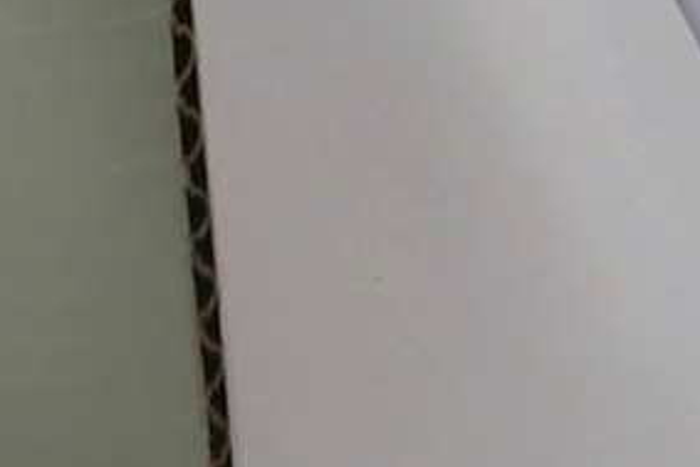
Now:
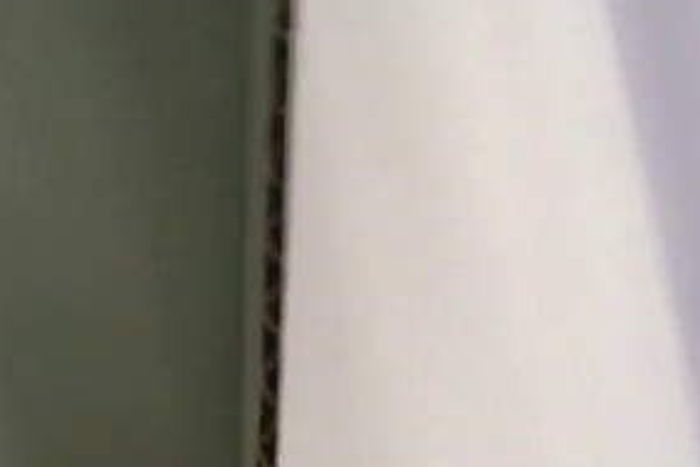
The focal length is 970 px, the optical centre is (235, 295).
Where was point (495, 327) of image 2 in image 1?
[538, 237]
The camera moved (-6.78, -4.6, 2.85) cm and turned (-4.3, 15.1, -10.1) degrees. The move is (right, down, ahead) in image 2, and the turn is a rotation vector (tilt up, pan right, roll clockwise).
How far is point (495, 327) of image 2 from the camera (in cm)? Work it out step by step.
In image 1: (538, 237)
Lens distortion: small
With the camera's turn undone = (538, 237) rotated by (4.3, -15.1, 10.1) degrees = (287, 198)
Parallax in x = 287 - 495 = -208 px
Pixels from centre = 287 - 235 = 52 px
Depth = (focal length × move right - pixels from centre × move ahead) / parallax = (970 × (-6.78) - 52 × 2.85) / (-208) = (-6576.6 - 148.2) / (-208) = -6724.8 / (-208) = 32.3 cm
